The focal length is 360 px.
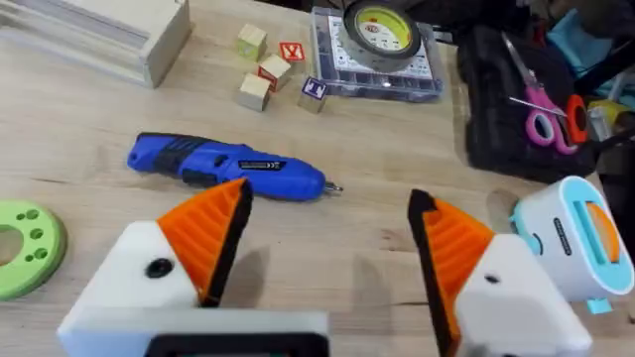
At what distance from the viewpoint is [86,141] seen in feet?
1.272

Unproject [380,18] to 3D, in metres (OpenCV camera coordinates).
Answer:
(0.084, -0.221, 0.516)

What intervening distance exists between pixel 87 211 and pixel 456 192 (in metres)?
0.432

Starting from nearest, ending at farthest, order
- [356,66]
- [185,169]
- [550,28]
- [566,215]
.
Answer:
[185,169] → [566,215] → [356,66] → [550,28]

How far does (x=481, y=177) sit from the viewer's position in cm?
50.8

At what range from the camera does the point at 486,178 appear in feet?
1.669

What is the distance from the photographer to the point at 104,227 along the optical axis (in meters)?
0.357

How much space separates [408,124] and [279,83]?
189mm

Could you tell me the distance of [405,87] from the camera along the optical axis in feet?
1.634

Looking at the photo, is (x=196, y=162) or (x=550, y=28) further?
(x=550, y=28)

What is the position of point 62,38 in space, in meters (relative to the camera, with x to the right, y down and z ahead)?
(-0.301, -0.157, 0.419)

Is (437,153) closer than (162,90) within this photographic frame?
No

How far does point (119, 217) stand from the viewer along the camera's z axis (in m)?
0.365

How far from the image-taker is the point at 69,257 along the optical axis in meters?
0.339

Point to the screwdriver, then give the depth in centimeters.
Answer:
(226, 169), 37.5 centimeters

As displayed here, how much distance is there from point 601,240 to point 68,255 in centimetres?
54.2

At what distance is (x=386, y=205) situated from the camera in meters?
0.450

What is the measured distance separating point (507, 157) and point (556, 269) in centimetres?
14.5
